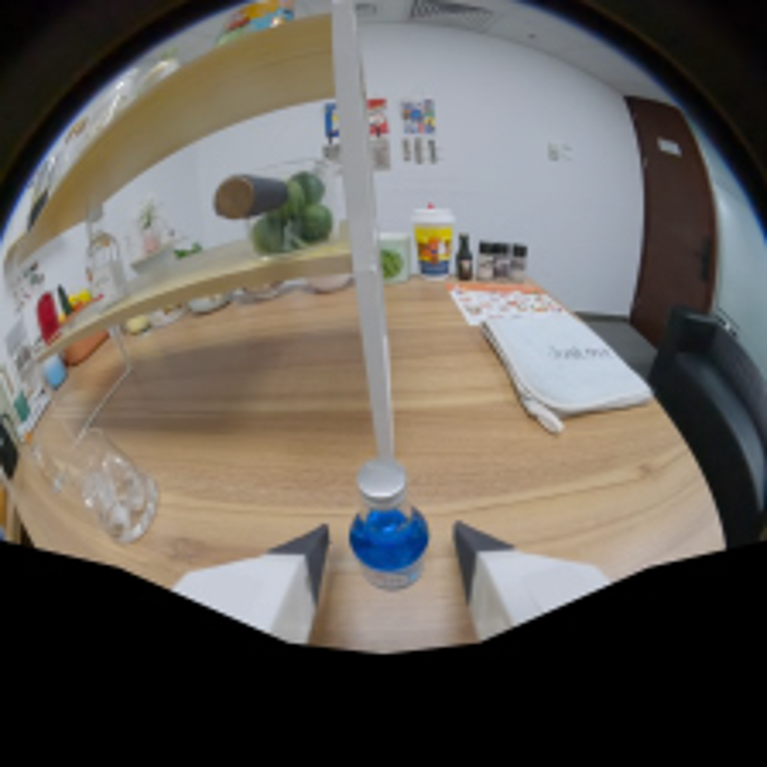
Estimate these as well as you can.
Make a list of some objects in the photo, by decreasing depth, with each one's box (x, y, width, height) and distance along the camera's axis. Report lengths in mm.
1. spice jar: [476, 243, 17, 38]; 565 mm
2. spice jar: [510, 243, 17, 41]; 561 mm
3. small dark bottle: [455, 233, 18, 48]; 556 mm
4. spice jar: [493, 243, 17, 38]; 546 mm
5. white zipper pouch: [483, 312, 171, 119]; 287 mm
6. wooden shelf: [38, 226, 315, 137]; 156 mm
7. blue liquid bottle: [349, 459, 79, 130]; 122 mm

